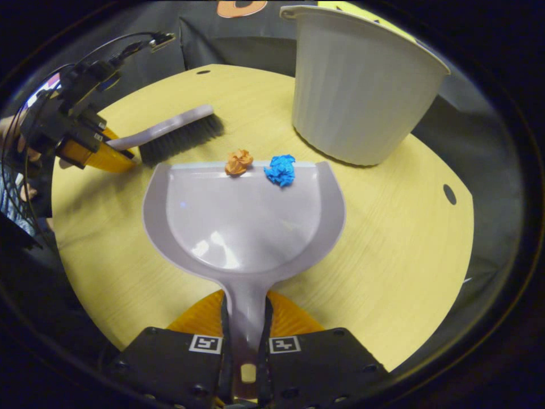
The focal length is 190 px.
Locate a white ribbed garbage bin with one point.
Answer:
(358, 85)

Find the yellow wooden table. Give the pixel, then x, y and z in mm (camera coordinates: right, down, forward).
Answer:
(394,245), at (171, 56, 211)

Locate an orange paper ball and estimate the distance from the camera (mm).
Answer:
(238,162), 203 mm

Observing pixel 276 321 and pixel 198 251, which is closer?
pixel 276 321

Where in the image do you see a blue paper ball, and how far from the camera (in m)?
[280,169], 0.206 m

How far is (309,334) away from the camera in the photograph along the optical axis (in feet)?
0.23

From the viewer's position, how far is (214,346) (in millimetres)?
57

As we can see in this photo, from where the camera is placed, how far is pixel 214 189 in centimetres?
20.7

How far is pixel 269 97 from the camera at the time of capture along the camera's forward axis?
384mm

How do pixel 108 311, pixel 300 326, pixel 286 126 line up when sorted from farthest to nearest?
pixel 286 126 > pixel 108 311 > pixel 300 326

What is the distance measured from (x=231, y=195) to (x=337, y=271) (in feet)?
0.51

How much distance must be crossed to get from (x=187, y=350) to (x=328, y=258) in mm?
183

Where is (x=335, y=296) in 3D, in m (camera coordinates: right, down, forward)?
(0.075, 0.113, 0.179)

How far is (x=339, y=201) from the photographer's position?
18.4cm

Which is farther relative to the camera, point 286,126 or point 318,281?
point 286,126

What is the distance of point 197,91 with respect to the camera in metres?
0.42

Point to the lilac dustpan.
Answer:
(247, 227)

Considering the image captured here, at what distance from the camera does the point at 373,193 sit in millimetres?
251

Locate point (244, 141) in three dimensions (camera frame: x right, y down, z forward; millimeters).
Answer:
(-43, -121, 294)

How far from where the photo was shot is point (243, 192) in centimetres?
21.0

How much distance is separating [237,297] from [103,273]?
0.23 metres

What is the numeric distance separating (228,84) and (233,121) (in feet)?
0.81
